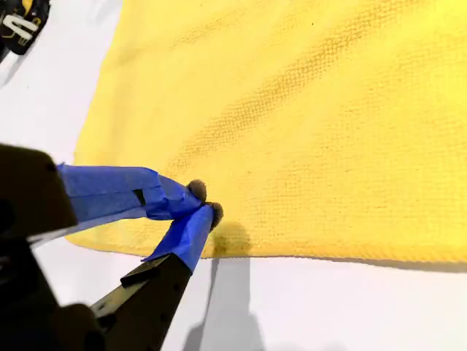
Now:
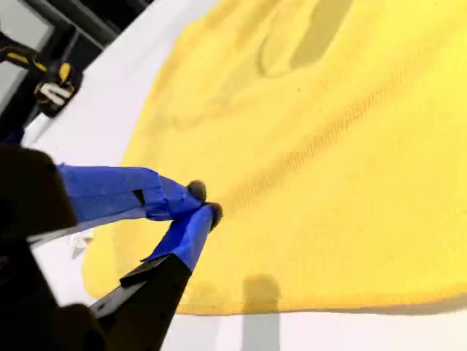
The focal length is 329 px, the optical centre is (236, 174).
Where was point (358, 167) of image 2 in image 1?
[356, 96]
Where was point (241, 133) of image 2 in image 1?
[222, 57]
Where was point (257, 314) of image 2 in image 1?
[229, 259]
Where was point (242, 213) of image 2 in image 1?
[219, 150]
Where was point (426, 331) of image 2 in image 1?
[418, 287]
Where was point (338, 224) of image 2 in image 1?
[326, 163]
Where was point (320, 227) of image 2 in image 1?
[305, 166]
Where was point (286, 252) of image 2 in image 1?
[265, 194]
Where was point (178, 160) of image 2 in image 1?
[152, 90]
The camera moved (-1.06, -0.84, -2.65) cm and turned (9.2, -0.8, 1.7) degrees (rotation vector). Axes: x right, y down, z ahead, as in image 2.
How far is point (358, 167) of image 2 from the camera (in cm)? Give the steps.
Same point in image 1: (356, 96)
Lens distortion: small
With the camera's turn undone = (356, 96) rotated by (-9.2, 0.8, -1.7) degrees = (357, 146)
Parallax in y = 146 − 167 = -21 px
Pixels from centre = 146 − 174 = -28 px
Depth = (focal length × move down − pixels from centre × move ahead) / parallax = (329 × (-0.84) − (-28) × (-2.65)) / (-21) = (-276.36 − 74.2) / (-21) = -350.56 / (-21) = 16.7 cm
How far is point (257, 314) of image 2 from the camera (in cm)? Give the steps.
Same point in image 1: (229, 259)
Lens distortion: small
With the camera's turn undone = (229, 259) rotated by (-9.2, 0.8, -1.7) degrees = (237, 318)
Parallax in x = 237 − 257 = -20 px
Pixels from centre = 237 − 236 = 1 px
Depth = (focal length × move right − pixels from centre × move ahead) / parallax = (329 × (-1.06) − 1 × (-2.65)) / (-20) = (-348.74 − (-2.65)) / (-20) = -346.09 / (-20) = 17.3 cm
